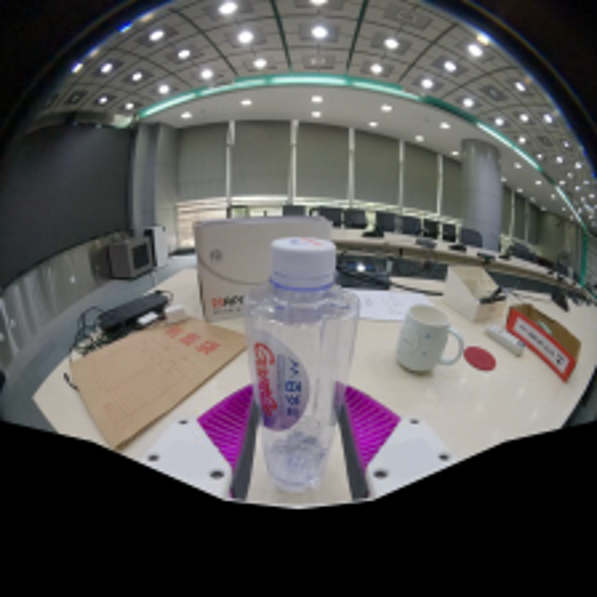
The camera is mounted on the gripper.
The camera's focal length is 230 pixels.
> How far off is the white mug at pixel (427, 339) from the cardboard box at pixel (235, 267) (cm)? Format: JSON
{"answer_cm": 39.8}
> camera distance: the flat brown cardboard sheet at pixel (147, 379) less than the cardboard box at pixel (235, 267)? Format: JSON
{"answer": true}
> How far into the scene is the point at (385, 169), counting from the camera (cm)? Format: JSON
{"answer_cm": 479.7}
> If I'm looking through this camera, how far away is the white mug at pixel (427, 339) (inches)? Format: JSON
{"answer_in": 12.6}
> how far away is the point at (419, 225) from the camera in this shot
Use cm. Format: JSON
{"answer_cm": 507.5}
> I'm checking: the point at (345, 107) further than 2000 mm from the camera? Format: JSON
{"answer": true}
